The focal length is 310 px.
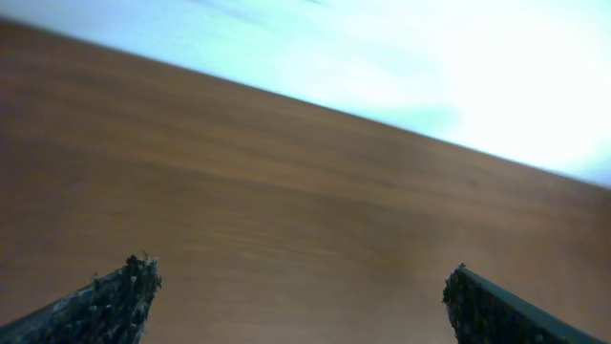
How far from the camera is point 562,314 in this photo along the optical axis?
0.543 meters

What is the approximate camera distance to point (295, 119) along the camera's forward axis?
48.3 centimetres

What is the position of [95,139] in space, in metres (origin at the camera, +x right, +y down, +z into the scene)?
(-0.252, -0.039, 0.369)

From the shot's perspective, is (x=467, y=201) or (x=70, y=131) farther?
(x=467, y=201)

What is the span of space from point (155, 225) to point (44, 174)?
129 mm

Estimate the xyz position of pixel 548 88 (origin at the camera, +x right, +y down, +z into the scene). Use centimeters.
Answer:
(34.9, -12.1, 44.1)

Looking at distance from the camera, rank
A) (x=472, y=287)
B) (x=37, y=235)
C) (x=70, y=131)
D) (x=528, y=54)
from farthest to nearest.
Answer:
(x=528, y=54)
(x=70, y=131)
(x=37, y=235)
(x=472, y=287)

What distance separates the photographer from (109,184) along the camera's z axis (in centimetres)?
35.7

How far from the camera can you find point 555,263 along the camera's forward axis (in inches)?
22.91

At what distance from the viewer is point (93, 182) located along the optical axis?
1.154ft

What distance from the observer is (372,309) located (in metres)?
0.420

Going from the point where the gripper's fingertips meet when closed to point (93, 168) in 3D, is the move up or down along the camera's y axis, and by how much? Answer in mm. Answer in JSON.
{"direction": "up", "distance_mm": 38}

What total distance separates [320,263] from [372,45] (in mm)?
291

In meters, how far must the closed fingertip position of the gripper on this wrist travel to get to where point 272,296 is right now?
0.310

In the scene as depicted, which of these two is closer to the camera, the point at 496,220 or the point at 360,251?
the point at 360,251

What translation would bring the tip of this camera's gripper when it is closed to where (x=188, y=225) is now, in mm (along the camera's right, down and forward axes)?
(-141, 30, 278)

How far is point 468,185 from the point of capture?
1.867ft

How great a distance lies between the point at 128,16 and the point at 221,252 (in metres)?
0.307

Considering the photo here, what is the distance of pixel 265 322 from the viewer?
1.200 ft

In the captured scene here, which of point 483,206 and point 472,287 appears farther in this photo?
point 483,206

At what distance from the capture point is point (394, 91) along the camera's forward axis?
47.0 centimetres

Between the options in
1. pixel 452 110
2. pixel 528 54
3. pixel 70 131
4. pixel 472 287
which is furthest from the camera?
pixel 452 110

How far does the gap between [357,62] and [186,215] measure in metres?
0.298

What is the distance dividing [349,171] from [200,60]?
27.1 cm

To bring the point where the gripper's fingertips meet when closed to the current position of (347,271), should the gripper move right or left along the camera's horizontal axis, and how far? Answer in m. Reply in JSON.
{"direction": "right", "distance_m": 0.058}

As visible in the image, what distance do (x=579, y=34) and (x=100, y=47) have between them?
0.595 metres

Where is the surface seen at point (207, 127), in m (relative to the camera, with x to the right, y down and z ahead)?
(-0.135, -0.062, 0.426)
